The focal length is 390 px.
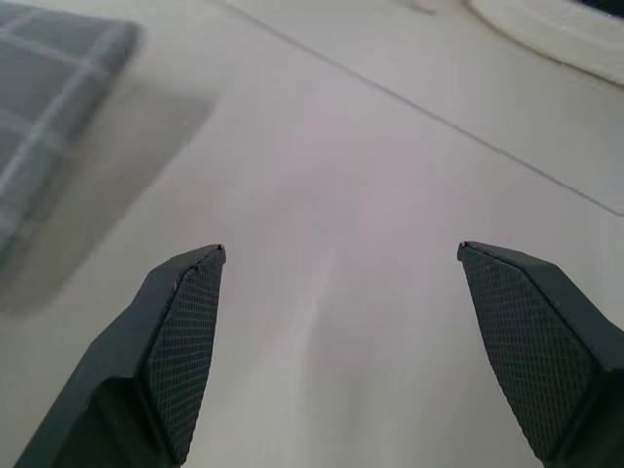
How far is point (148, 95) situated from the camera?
207 mm

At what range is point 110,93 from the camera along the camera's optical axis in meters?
0.201

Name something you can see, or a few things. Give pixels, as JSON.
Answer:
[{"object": "grid pouch", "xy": [49, 78]}]

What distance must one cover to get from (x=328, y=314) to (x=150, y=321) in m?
0.107

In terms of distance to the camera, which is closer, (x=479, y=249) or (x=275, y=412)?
(x=479, y=249)

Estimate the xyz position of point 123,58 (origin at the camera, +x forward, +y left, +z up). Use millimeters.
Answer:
(215, 103, 98)

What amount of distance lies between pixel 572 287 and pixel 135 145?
0.187 m

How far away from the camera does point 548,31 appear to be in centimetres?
28.2

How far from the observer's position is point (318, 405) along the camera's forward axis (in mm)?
144

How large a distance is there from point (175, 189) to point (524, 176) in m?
0.200

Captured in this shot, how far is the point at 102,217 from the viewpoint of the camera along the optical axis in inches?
6.57

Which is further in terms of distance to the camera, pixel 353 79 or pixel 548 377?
pixel 353 79

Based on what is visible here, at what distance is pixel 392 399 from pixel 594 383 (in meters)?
0.102

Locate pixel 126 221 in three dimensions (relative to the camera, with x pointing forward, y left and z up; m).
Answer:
(0.168, 0.079, 0.005)

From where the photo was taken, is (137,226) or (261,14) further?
(261,14)

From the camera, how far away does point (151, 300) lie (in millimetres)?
68

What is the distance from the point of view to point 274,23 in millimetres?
267

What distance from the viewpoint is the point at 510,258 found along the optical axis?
0.266ft
